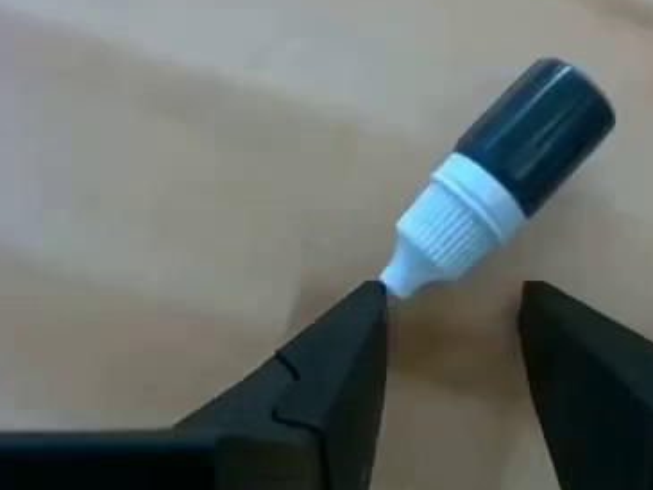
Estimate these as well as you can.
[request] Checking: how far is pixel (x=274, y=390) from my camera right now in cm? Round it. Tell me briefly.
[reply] Close to 7cm.
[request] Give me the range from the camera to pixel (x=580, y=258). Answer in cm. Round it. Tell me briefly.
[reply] About 9cm.
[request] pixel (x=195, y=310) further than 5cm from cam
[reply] Yes.
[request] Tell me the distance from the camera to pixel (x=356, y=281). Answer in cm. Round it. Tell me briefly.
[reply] Close to 10cm.
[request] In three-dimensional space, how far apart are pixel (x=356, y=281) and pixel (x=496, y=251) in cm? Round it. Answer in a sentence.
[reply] My estimate is 2cm.
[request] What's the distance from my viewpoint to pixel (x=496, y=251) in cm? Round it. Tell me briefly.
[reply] 9cm.
